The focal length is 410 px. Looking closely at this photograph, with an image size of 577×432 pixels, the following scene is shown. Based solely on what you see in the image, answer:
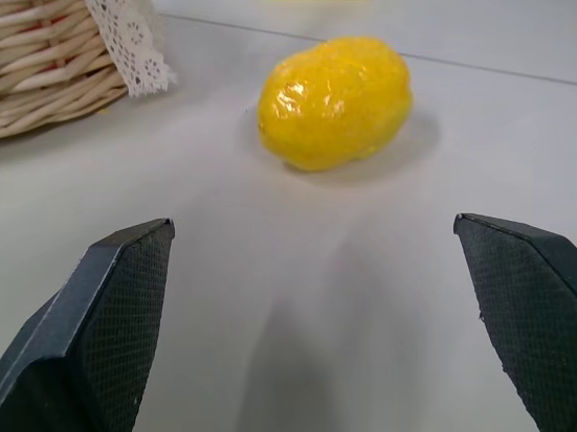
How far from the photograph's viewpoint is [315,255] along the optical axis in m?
0.16

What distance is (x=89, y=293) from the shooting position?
64 mm

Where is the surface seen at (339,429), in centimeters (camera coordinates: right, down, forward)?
(1.4, 5.9, 11.4)

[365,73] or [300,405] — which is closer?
[300,405]

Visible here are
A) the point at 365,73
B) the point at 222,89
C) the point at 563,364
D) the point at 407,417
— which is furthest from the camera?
the point at 222,89

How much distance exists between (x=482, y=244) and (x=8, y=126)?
0.21m

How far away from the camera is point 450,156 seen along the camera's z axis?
19.4cm

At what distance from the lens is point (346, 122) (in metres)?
0.17

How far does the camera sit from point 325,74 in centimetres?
16.7

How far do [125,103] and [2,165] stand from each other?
74mm

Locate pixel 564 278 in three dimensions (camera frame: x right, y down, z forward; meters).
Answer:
(0.044, 0.010, 0.067)

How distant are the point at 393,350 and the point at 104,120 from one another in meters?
0.20

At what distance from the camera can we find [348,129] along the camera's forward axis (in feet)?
0.55

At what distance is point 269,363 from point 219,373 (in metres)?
0.02

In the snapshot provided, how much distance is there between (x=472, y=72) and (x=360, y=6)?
0.418 ft

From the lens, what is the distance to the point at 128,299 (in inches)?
2.84

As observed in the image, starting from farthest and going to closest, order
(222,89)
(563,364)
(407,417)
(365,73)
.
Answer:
(222,89) > (365,73) > (407,417) > (563,364)

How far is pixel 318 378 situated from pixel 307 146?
0.09m

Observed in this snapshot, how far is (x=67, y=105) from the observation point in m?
0.21

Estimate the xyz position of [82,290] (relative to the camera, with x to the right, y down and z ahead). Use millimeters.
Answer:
(-33, 12, 64)

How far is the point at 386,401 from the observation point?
119mm

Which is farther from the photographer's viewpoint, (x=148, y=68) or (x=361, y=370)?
(x=148, y=68)

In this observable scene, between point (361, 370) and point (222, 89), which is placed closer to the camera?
point (361, 370)
